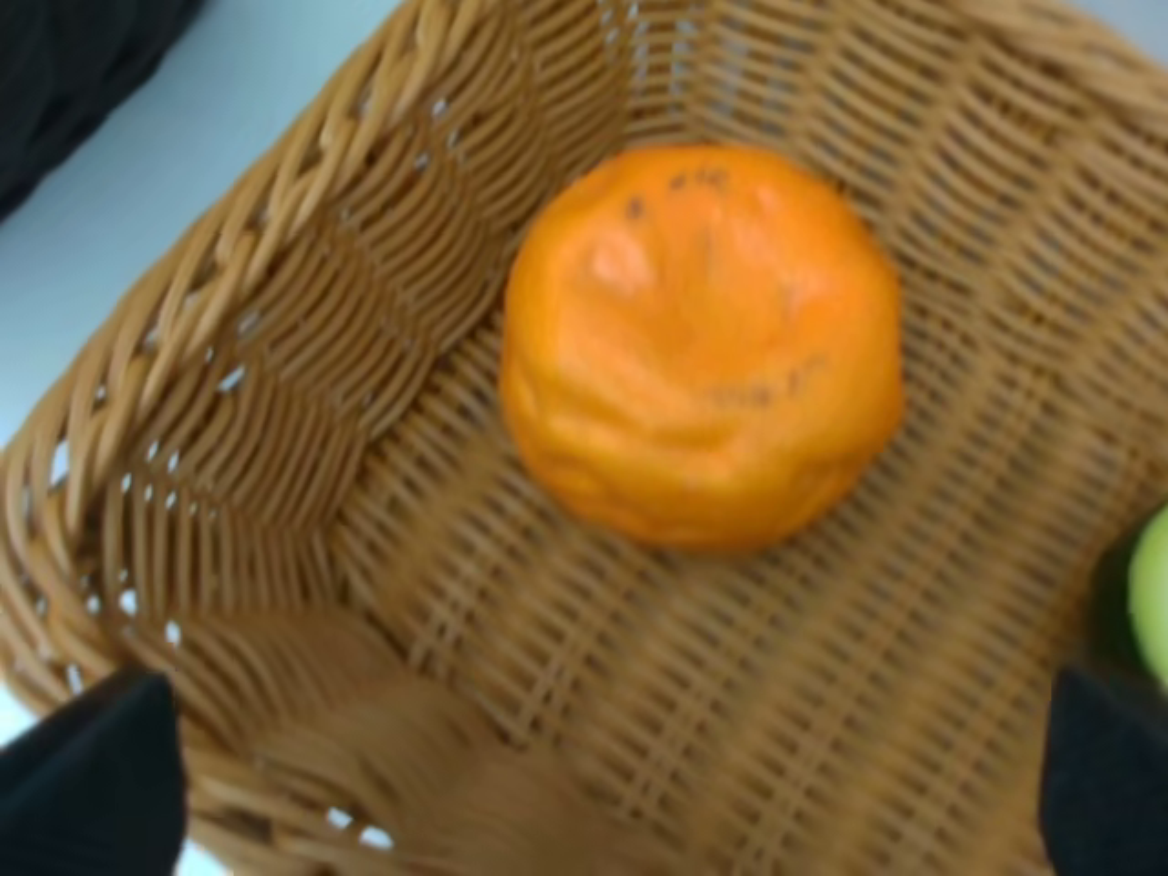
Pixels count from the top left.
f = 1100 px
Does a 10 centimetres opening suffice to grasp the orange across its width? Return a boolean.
true
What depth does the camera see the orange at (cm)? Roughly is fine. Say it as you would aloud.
seventeen centimetres
